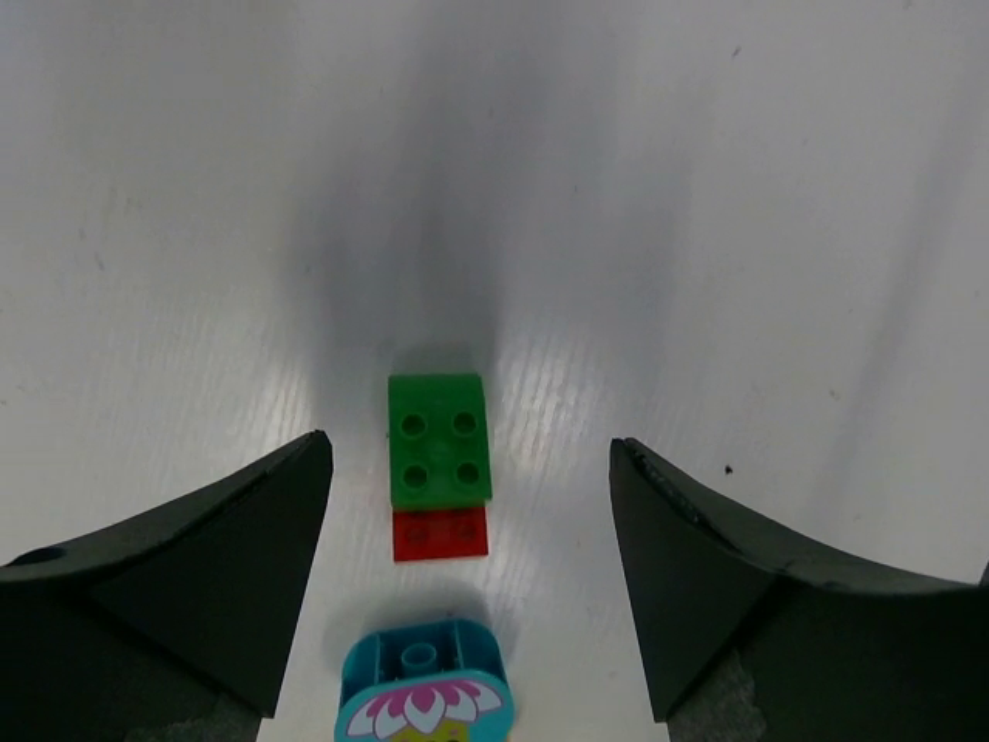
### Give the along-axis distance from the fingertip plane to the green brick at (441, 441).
Roughly 2.3 cm.

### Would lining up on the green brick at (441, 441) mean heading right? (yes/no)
No.

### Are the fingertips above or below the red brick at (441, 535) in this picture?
Above.

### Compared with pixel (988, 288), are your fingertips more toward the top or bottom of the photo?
Bottom.

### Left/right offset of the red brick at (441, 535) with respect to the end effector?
1.1 cm left.

